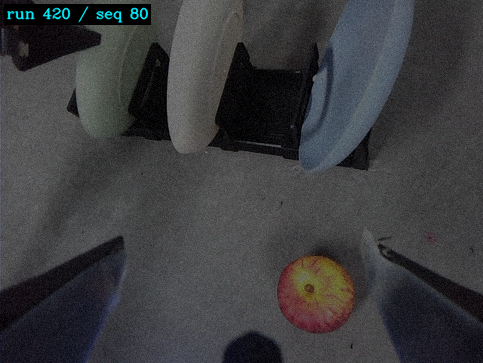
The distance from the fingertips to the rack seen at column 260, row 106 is 0.341 m.
